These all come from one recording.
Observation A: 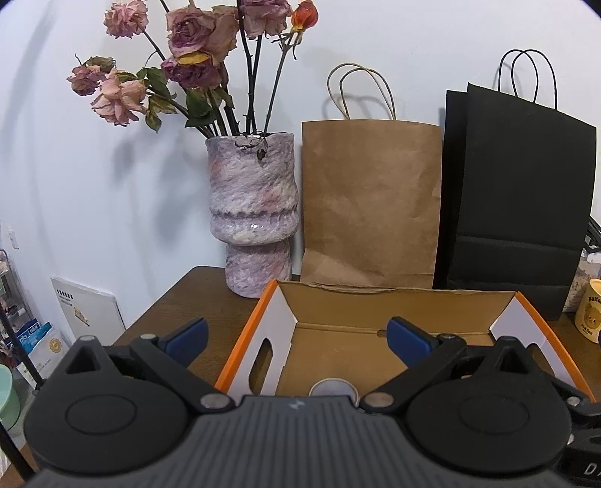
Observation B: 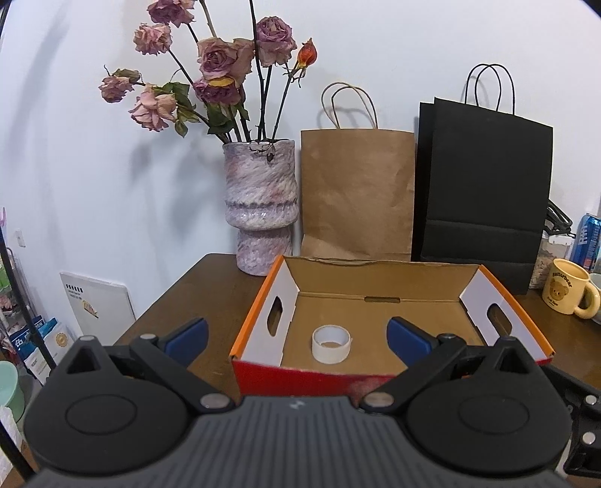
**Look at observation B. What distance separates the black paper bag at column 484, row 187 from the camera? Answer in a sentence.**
Its depth is about 15.0 in.

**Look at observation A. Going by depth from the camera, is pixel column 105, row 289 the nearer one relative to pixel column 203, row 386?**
No

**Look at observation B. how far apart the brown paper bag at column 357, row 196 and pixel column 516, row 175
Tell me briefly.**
About 11.6 in apart.

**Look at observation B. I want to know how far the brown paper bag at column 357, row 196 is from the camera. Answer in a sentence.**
I'd estimate 18.6 in.

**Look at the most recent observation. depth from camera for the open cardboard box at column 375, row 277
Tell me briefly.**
16.6 in from the camera.

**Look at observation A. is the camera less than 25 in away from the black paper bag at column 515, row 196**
Yes

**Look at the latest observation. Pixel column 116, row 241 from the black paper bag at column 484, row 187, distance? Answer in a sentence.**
They're about 35.7 in apart.

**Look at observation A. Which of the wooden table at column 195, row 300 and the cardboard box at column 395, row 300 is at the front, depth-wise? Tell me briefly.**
The cardboard box, by the look of it.

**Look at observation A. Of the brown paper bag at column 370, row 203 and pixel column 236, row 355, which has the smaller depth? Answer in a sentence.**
Pixel column 236, row 355 is nearer the lens.

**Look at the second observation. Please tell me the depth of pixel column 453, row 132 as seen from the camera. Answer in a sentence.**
It's about 14.4 in away.

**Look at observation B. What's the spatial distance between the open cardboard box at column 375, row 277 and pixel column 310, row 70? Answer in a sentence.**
The distance is about 15.8 in.

